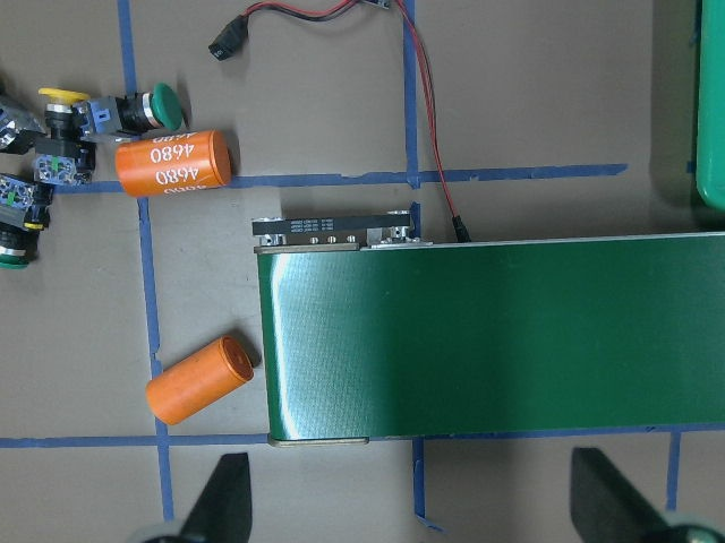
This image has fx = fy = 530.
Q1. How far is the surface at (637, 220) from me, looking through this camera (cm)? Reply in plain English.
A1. 46 centimetres from the camera.

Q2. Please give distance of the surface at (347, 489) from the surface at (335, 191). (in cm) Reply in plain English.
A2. About 28 centimetres apart.

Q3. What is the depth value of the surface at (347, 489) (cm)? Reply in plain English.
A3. Looks like 50 centimetres.

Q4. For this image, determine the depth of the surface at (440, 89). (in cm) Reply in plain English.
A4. The camera is 45 centimetres from the surface at (440, 89).

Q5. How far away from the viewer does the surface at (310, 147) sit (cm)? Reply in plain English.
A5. 46 centimetres.

